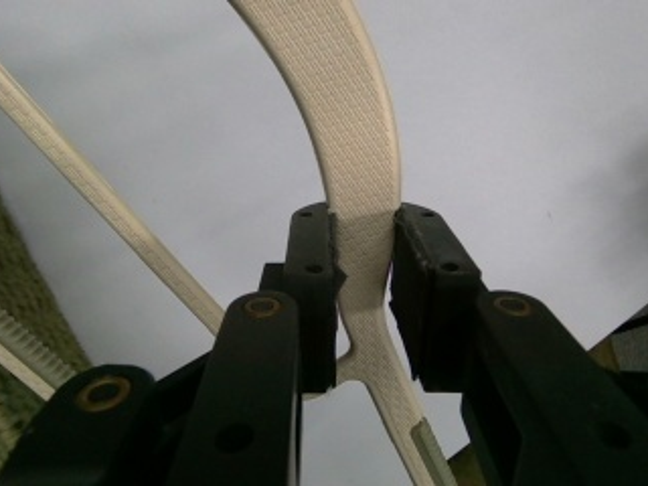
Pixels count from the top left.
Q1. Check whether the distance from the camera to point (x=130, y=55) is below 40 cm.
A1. Yes

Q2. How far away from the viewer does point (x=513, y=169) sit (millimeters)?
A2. Approximately 356 mm

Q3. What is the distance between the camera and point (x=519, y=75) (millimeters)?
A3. Approximately 361 mm

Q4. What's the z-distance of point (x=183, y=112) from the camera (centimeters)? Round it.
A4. Approximately 29 cm

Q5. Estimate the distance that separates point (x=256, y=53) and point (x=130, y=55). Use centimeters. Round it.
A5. Approximately 8 cm

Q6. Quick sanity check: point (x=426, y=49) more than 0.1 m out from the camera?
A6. Yes

